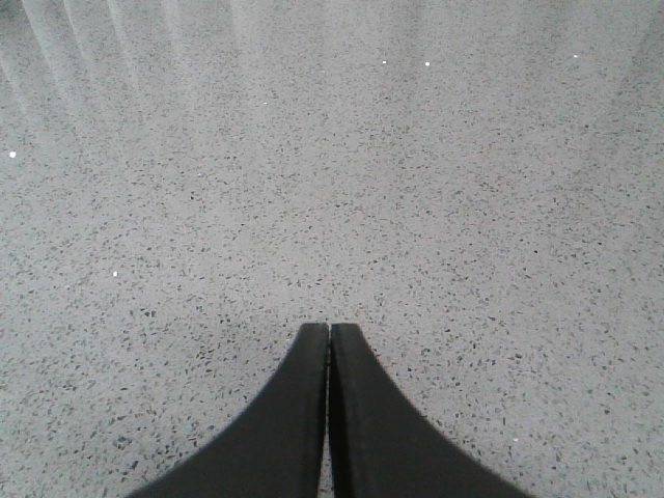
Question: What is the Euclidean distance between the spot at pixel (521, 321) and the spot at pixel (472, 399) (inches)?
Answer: 2.2 in.

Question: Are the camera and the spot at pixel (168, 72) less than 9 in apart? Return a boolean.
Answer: False

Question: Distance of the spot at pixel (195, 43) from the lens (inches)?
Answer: 19.0 in.

